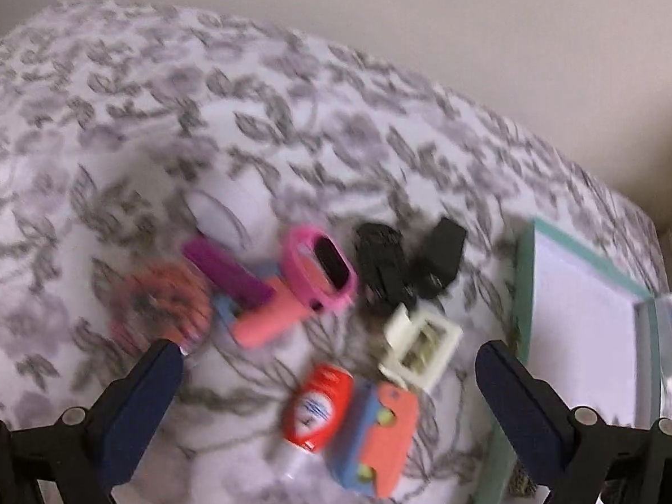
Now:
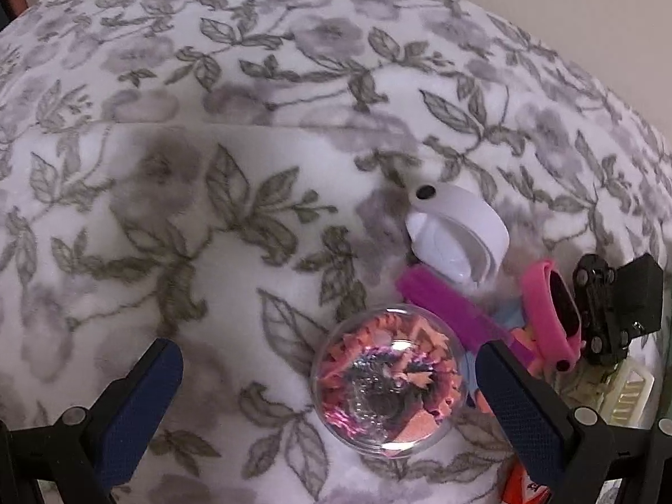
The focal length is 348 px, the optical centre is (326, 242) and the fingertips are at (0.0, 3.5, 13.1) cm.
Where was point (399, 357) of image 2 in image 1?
[161, 292]
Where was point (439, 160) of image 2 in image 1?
[228, 163]
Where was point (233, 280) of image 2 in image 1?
[78, 253]
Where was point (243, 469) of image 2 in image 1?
[71, 384]
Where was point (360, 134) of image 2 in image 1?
[175, 151]
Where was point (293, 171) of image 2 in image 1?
[125, 180]
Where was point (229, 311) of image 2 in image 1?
[73, 273]
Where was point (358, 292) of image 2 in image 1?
[153, 256]
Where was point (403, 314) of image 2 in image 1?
[171, 264]
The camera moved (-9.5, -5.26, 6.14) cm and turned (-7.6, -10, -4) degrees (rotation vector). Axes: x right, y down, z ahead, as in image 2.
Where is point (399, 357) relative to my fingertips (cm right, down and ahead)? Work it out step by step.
Same point in image 1: (161, 292)
Lens distortion: too large to triangulate
Depth by eye ≈ 14.1 cm
Right of the camera ≈ 3.1 cm
Down from the camera ≈ 4.9 cm
From the fingertips = (right, down, depth) - fingertips = (3.1, 4.9, 14.1) - (0.0, 3.5, 13.1) = (3.1, 1.4, 1.0) cm
Between the fingers? maybe
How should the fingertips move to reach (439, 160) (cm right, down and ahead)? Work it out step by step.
Same point in image 1: (228, 163)
Lens distortion: too large to triangulate
Depth by eye ≈ 20.3 cm
Right of the camera ≈ 7.0 cm
Down from the camera ≈ -5.1 cm
From the fingertips = (right, down, depth) - fingertips = (7.0, -5.1, 20.3) - (0.0, 3.5, 13.1) = (7.0, -8.6, 7.2) cm
Between the fingers? no
